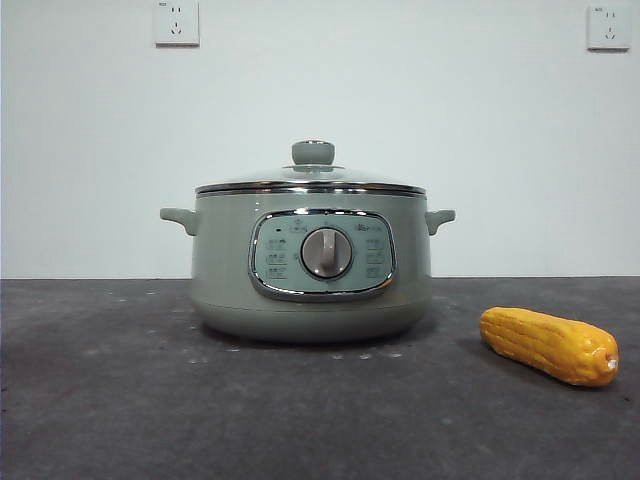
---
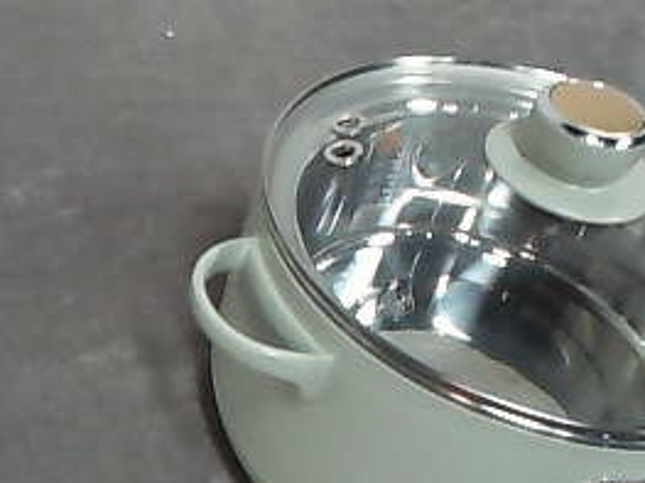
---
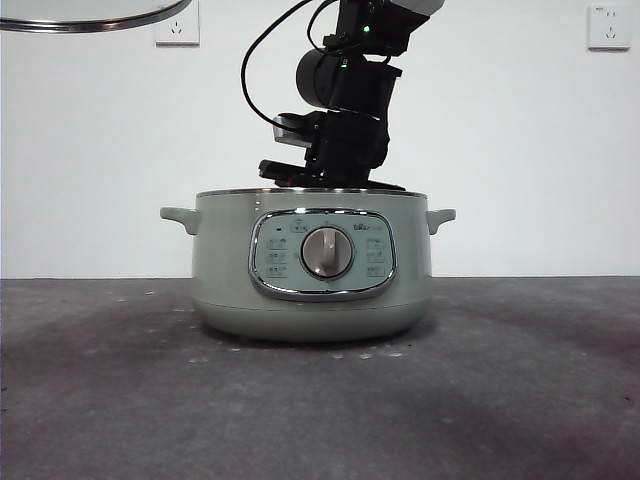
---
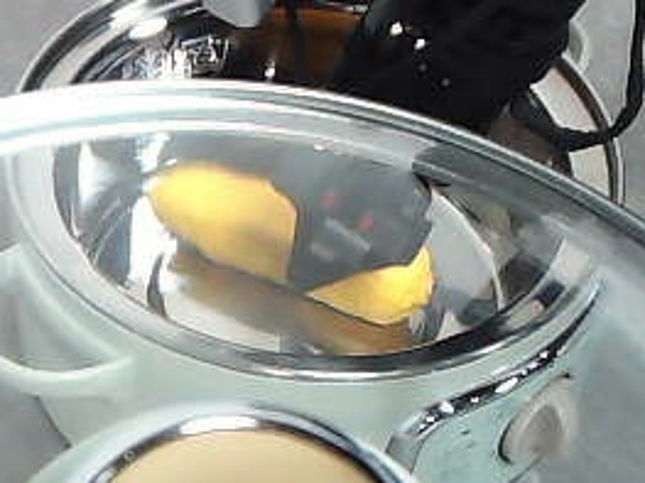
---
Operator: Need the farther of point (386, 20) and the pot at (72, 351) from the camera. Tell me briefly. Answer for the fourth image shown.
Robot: Point (386, 20) is farther.
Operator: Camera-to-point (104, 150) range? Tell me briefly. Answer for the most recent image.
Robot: About 27.3 centimetres from the camera.
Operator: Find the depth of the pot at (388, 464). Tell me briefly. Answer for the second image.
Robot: About 41.1 centimetres from the camera.
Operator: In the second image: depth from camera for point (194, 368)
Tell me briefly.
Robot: The depth is 55.1 centimetres.
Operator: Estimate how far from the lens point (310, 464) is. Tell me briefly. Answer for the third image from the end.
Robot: Roughly 43.7 centimetres from the viewpoint.
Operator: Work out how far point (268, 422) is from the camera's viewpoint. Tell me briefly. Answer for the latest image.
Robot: It's about 12.0 centimetres away.
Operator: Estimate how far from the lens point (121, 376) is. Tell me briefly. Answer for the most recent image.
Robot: 32.5 centimetres from the camera.
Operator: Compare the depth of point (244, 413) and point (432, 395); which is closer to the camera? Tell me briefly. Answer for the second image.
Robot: That would be point (432, 395).
